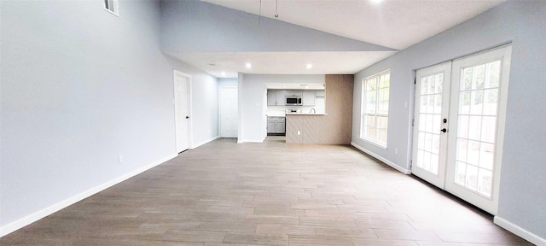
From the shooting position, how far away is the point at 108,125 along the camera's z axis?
315 centimetres

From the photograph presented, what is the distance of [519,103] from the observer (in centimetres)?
201

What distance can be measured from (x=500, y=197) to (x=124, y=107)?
4990mm

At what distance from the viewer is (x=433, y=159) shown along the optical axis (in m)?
3.33

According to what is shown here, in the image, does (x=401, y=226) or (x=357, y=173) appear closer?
(x=401, y=226)

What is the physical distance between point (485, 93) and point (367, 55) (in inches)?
88.8

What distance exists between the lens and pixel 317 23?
3.84 m

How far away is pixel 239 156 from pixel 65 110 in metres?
3.20

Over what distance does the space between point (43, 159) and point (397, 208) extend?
4.00 m

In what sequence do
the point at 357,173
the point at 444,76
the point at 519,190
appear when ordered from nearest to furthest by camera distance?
1. the point at 519,190
2. the point at 444,76
3. the point at 357,173

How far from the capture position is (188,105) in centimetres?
587

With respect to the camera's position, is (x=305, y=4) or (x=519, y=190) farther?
(x=305, y=4)

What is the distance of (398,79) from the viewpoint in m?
4.12

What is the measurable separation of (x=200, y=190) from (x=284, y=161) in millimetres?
2146

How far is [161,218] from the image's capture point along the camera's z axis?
227 centimetres

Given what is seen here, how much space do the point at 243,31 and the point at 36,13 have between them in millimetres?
2820

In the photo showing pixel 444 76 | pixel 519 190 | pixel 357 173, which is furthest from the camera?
pixel 357 173

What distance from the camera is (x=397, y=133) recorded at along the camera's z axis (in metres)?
4.18

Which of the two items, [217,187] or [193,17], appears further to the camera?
[193,17]

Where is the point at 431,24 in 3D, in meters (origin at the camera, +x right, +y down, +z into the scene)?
(2.10, -1.31, 2.85)

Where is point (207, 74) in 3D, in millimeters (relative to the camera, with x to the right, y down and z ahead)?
(-2152, -1589, 7062)

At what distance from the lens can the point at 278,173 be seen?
383 centimetres

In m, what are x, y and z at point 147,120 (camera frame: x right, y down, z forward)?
(-2.38, -0.06, 4.04)
